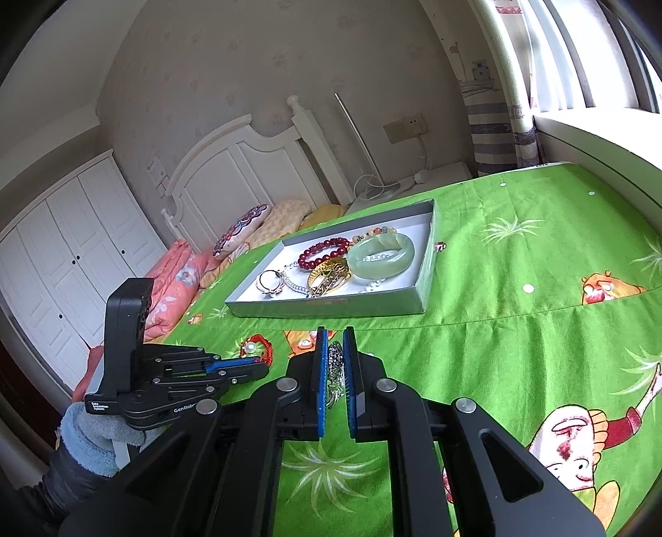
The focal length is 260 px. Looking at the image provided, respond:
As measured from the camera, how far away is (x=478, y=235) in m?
0.251

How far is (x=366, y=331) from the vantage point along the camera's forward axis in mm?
225

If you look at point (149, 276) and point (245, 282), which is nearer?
point (245, 282)

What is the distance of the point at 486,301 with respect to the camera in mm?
178

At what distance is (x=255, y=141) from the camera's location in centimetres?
112.3

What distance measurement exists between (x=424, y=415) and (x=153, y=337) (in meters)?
1.404

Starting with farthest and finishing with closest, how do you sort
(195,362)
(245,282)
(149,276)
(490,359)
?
(149,276)
(245,282)
(195,362)
(490,359)

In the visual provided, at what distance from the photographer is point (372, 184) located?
1.054 metres

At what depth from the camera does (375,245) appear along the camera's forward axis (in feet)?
1.031

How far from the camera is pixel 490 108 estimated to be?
0.496 meters

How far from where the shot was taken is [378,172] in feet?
3.312

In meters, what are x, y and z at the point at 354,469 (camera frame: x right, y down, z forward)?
(0.013, 0.124, 0.125)

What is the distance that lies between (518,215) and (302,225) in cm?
100.0

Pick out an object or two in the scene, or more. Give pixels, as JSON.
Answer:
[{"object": "silver ornament", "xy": [335, 364]}]

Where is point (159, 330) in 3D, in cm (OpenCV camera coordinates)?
(-85.4, 28.3, 101.9)

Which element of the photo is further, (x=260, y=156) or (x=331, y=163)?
(x=260, y=156)

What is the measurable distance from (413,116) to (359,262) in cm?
91.8

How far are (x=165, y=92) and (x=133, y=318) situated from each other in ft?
5.954
